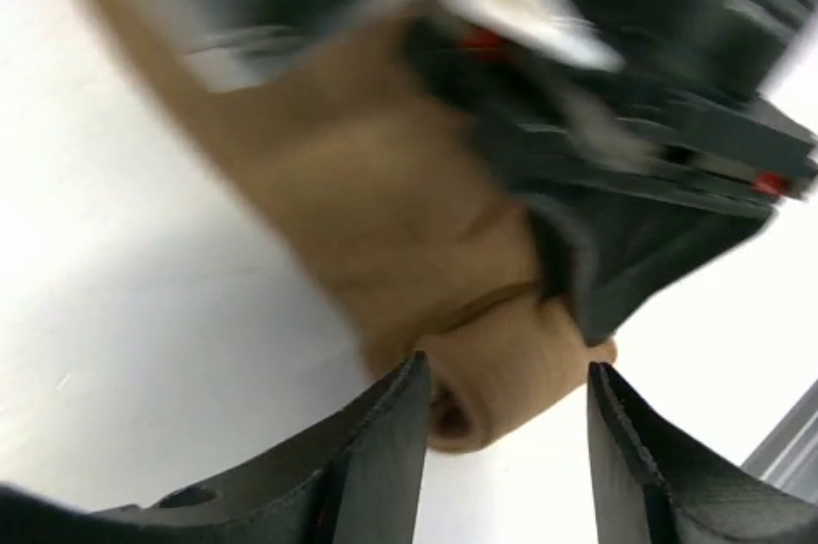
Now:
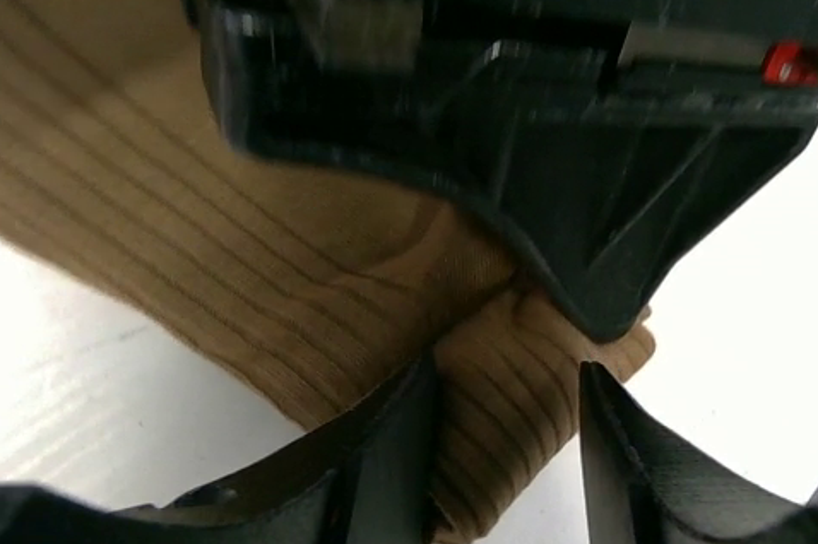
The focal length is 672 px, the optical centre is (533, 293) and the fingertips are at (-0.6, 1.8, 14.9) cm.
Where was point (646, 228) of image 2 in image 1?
[645, 267]
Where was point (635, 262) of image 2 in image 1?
[629, 290]
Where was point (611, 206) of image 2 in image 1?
[632, 250]
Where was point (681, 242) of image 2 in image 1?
[664, 281]
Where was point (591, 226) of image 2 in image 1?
[612, 261]
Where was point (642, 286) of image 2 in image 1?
[628, 309]
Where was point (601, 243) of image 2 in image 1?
[615, 273]
